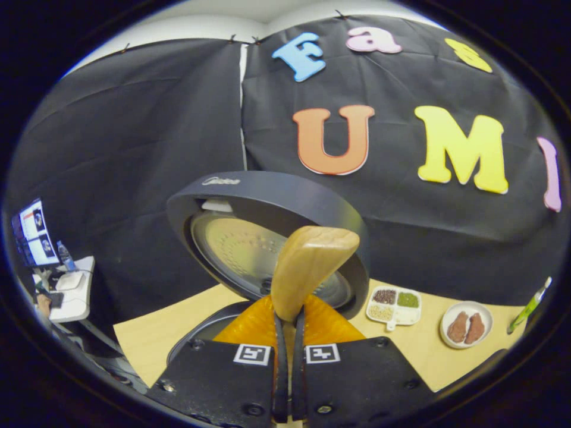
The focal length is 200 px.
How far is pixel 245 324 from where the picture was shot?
3.57 inches

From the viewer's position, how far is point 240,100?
2.467 ft

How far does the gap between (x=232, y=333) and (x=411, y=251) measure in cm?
67.8

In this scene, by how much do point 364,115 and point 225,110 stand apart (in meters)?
0.572

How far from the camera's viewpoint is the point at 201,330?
8.79 inches

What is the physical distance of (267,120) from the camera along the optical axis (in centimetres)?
73.4

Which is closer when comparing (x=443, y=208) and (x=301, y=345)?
(x=301, y=345)

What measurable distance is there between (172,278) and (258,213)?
1.212 m

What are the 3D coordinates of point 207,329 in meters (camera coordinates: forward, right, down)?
(0.230, -0.123, 0.204)

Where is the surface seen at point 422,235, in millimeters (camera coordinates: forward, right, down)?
(528, 466, 81)

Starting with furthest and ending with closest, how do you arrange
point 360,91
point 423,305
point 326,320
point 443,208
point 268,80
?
1. point 268,80
2. point 360,91
3. point 443,208
4. point 423,305
5. point 326,320

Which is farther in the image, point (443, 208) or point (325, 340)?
point (443, 208)

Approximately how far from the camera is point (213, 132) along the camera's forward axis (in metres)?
0.721

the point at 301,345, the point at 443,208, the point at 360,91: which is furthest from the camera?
the point at 360,91

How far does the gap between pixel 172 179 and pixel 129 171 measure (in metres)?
0.324

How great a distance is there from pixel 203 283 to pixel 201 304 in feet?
2.048

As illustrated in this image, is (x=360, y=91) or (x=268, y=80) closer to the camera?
(x=360, y=91)

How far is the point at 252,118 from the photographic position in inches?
30.36

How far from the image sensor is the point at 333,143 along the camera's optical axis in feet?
2.075

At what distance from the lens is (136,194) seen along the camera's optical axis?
84.9 cm

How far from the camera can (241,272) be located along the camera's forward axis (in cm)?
23.9

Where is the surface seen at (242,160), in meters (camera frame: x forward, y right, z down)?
(0.842, -0.200, -0.284)

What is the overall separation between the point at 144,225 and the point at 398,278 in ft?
4.254
